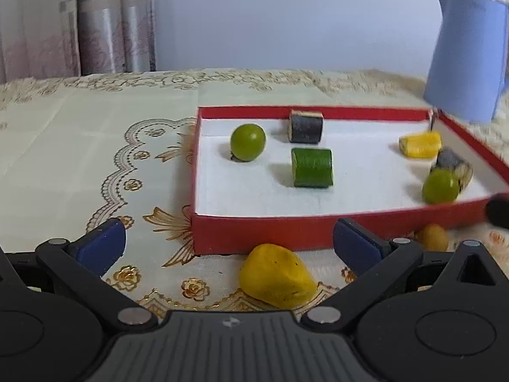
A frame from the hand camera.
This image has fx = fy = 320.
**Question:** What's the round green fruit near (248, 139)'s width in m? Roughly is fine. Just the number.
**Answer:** 0.03

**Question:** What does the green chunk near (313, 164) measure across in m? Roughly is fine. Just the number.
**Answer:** 0.03

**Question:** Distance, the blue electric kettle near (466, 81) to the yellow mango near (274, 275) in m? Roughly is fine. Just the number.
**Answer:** 0.49

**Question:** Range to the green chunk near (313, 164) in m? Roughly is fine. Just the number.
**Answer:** 0.26

